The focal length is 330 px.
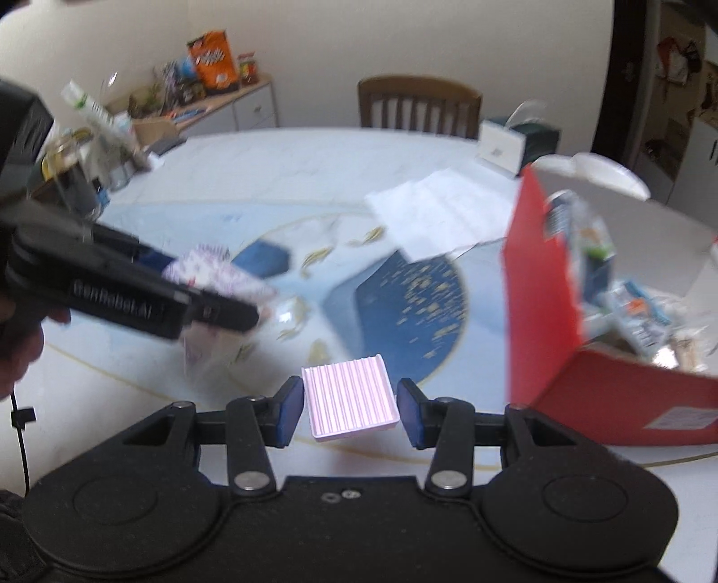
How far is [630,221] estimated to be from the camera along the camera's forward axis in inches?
9.76

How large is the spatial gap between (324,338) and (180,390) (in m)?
0.129

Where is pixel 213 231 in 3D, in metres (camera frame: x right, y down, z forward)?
(-0.176, -0.096, 0.394)

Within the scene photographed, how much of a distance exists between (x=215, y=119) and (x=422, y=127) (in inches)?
29.38

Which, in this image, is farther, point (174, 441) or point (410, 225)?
point (410, 225)

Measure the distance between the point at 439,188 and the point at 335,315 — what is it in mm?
254

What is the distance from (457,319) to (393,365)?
74 mm

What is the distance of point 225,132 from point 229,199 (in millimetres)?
649

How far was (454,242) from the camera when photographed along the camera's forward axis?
348mm

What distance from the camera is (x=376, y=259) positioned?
0.337 metres

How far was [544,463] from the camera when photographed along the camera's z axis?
56 millimetres

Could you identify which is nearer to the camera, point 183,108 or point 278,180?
point 278,180

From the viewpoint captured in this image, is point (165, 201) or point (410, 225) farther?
point (165, 201)

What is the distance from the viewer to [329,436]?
5.01 inches

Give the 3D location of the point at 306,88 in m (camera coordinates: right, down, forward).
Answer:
(-0.177, -0.856, 1.102)

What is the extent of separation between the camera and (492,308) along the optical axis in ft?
0.939

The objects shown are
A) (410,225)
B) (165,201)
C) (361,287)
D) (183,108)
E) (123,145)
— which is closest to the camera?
(361,287)

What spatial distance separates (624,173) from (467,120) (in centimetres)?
79.8

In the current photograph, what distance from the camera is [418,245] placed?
1.146ft

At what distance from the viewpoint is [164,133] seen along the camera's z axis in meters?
0.698

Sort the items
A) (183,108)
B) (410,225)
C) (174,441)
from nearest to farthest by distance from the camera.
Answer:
(174,441)
(410,225)
(183,108)

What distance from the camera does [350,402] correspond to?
0.447ft

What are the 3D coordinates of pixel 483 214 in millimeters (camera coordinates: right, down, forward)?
(164, -115, 384)
